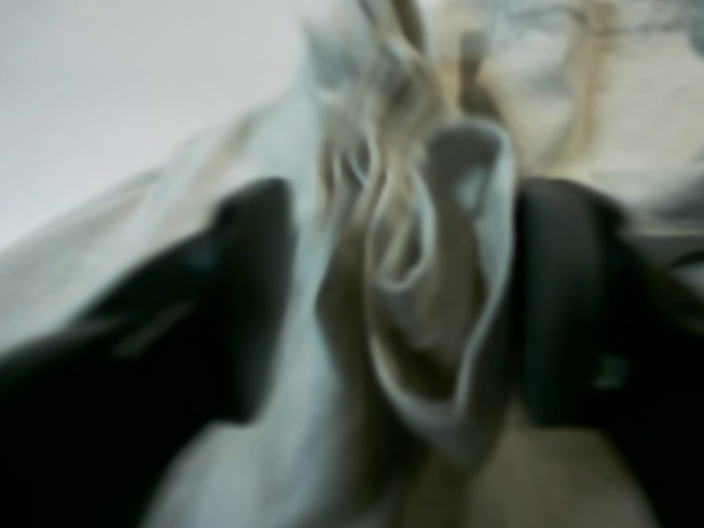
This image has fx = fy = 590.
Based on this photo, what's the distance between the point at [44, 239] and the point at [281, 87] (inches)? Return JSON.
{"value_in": 3.4}
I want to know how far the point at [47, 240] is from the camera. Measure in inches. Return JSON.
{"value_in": 7.4}
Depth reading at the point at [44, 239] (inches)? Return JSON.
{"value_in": 7.4}
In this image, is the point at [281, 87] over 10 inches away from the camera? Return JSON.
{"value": false}
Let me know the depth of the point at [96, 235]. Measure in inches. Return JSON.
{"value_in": 7.3}
